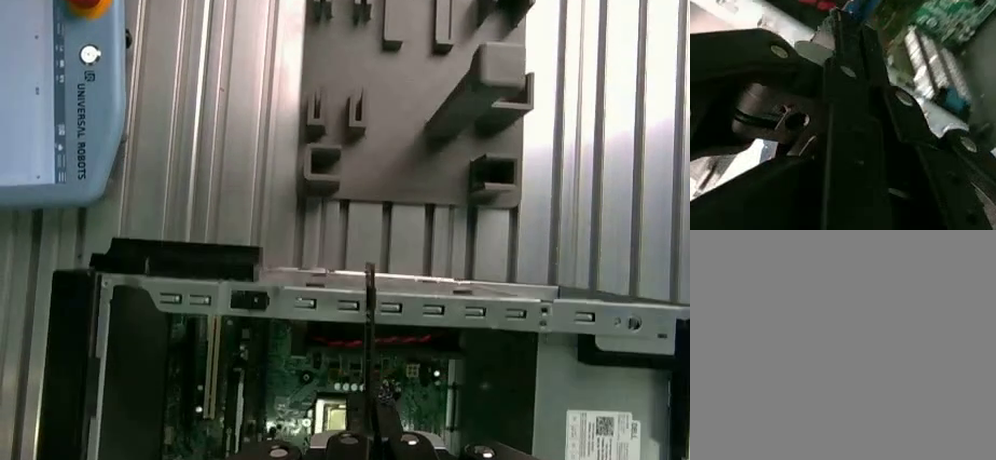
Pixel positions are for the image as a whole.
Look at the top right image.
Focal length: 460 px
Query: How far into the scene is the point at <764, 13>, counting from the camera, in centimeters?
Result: About 21.1 cm from the camera.
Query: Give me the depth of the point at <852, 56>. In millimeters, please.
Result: Estimated at 143 mm.
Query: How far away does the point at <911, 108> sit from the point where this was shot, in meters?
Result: I'd estimate 0.128 m.
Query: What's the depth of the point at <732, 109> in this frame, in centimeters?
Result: I'd estimate 10.9 cm.
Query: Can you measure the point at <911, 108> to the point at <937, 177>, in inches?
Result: 1.4 in or so.
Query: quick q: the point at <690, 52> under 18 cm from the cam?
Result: yep
